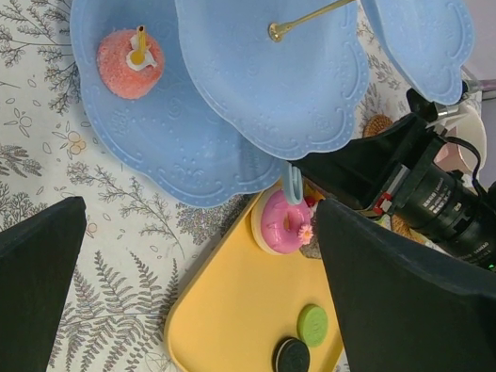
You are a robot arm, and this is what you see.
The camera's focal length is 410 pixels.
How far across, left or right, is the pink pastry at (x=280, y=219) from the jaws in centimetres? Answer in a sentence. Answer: The side offset from the fingertips to the pink pastry at (x=280, y=219) works out to 7.4 cm to the right.
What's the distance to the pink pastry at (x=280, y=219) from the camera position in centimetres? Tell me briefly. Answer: The depth of the pink pastry at (x=280, y=219) is 39.6 cm.
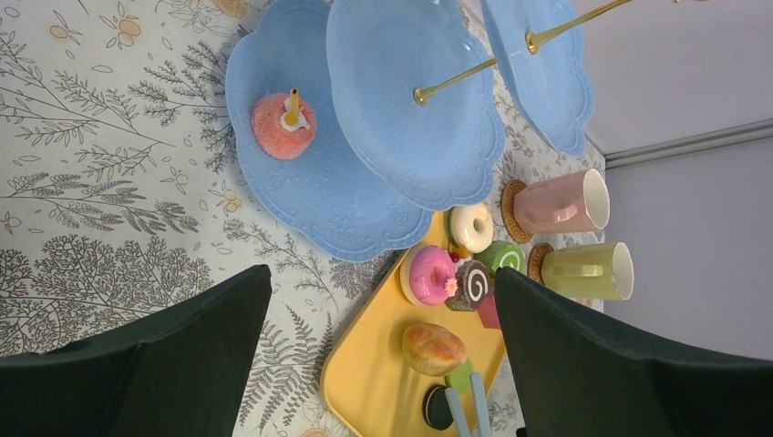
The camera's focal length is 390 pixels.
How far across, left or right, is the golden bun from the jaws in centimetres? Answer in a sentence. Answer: The side offset from the fingertips to the golden bun works out to 4.6 cm to the right.
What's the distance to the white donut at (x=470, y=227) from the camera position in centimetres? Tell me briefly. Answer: The depth of the white donut at (x=470, y=227) is 47.3 cm.
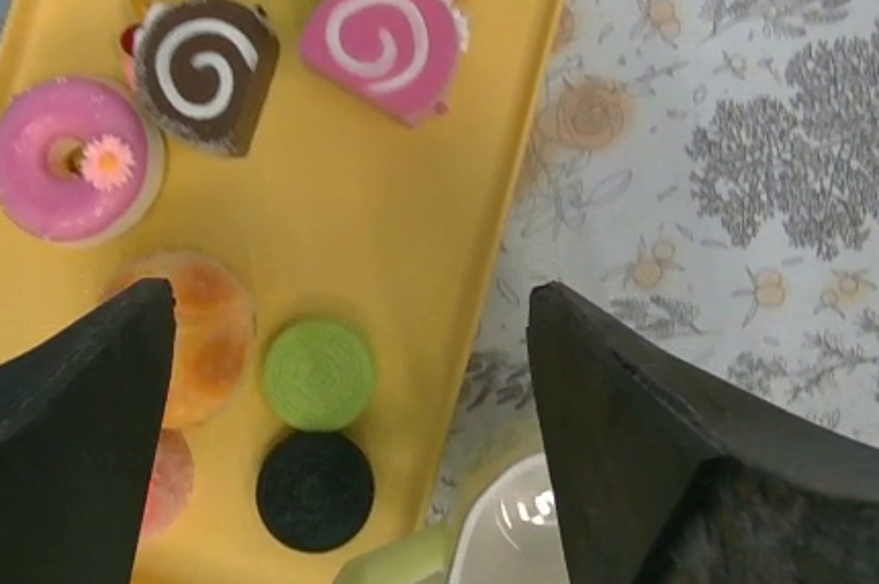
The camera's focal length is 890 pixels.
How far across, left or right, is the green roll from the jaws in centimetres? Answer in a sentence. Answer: The side offset from the fingertips to the green roll works out to 1.3 cm to the left.
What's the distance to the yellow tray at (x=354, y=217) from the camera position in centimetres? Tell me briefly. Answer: The depth of the yellow tray is 36.0 cm.
